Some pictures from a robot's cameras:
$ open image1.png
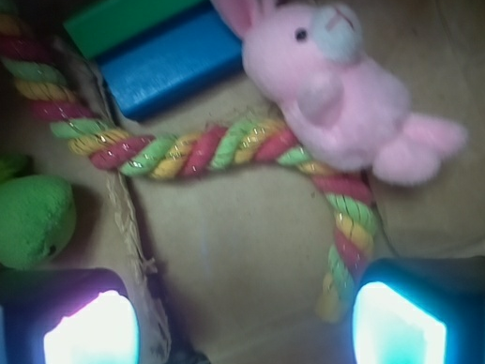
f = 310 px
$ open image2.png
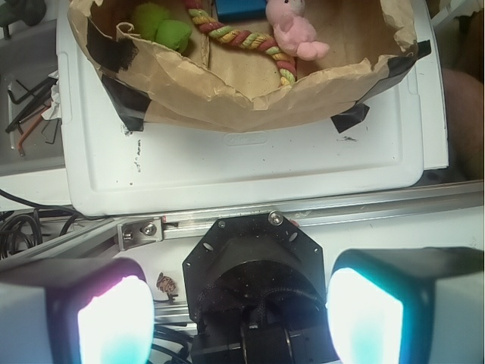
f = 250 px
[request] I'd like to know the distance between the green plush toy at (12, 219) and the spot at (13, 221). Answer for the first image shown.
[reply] 0.1 cm.
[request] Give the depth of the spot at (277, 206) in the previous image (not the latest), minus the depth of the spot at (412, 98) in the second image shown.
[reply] -14.6 cm.
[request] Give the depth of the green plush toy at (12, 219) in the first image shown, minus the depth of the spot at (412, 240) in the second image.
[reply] -18.8 cm.
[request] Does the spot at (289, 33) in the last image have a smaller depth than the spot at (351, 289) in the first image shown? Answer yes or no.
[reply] No.
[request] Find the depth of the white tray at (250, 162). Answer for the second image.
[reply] 29.2 cm.
